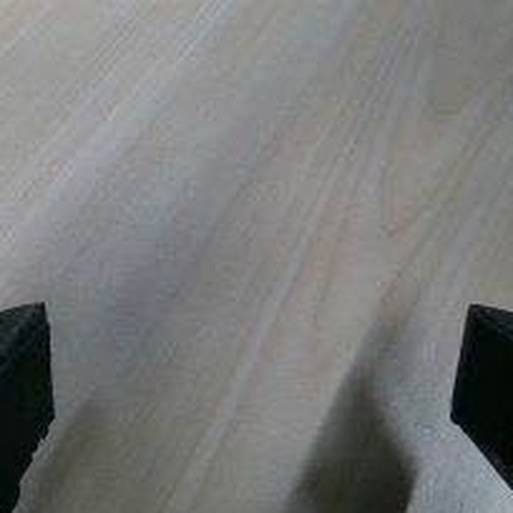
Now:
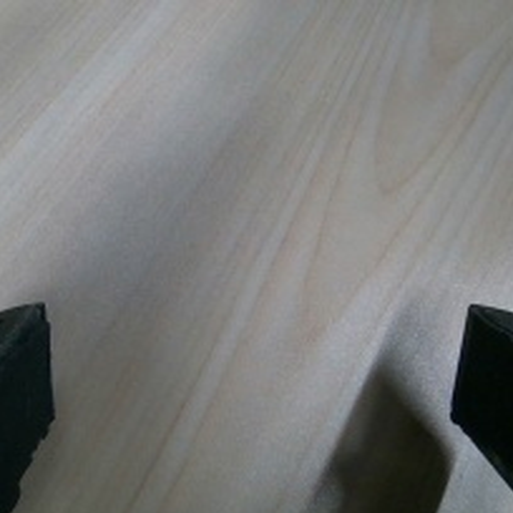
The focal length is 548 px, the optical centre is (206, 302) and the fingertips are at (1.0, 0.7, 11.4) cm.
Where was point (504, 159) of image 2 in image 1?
[500, 203]
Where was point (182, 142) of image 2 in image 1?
[199, 187]
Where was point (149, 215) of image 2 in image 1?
[169, 254]
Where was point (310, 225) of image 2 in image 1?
[318, 264]
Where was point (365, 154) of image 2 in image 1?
[370, 199]
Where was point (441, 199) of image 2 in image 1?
[441, 241]
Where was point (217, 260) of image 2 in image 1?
[233, 297]
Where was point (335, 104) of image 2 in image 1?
[342, 152]
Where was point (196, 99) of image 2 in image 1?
[213, 147]
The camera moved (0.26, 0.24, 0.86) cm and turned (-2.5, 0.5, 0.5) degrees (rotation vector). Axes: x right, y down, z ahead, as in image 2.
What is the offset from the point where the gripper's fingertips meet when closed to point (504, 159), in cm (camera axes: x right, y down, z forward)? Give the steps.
In image 1: (500, 203)
Lens distortion: small
Corrected for the turn = (500, 203) rotated by (2.5, -0.5, -0.5) degrees = (495, 176)
Shift in y = 176 - 159 = 17 px
Pixels from centre = 176 - 302 = -126 px
Depth = (focal length × move down - pixels from centre × move ahead) / shift = (548 × 0.24 - (-126) × 0.86) / 17 = (131.52 - (-108.36)) / 17 = 239.88 / 17 = 14.1 cm
Right of the camera = (x - centre x) × depth / focal length = (504 - 206) × 14.1 / 548 = 7.7 cm
Down from the camera = (y - centre y) × depth / focal length = (159 - 302) × 14.1 / 548 = -3.7 cm
Offset = (right, down, depth) - fingertips = (7.7, -3.7, 14.1) - (1.0, 0.7, 11.4) = (6.7, -4.4, 2.7) cm
Would the fingertips close on that exact spot? no
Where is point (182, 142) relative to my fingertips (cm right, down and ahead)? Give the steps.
In image 1: (199, 187)
Lens distortion: small
Corrected for the turn = (199, 187) rotated by (2.5, -0.5, -0.5) degrees = (193, 162)
Shift in y = 162 - 142 = 20 px
Pixels from centre = 162 - 302 = -140 px
Depth = (focal length × move down - pixels from centre × move ahead) / shift = (548 × 0.24 - (-140) × 0.86) / 20 = (131.52 - (-120.4)) / 20 = 251.92 / 20 = 12.6 cm
Right of the camera = (x - centre x) × depth / focal length = (182 - 206) × 12.6 / 548 = -0.6 cm
Down from the camera = (y - centre y) × depth / focal length = (142 - 302) × 12.6 / 548 = -3.7 cm
Offset = (right, down, depth) - fingertips = (-0.6, -3.7, 12.6) - (1.0, 0.7, 11.4) = (-1.6, -4.4, 1.2) cm
Would the fingertips close on that exact spot? no
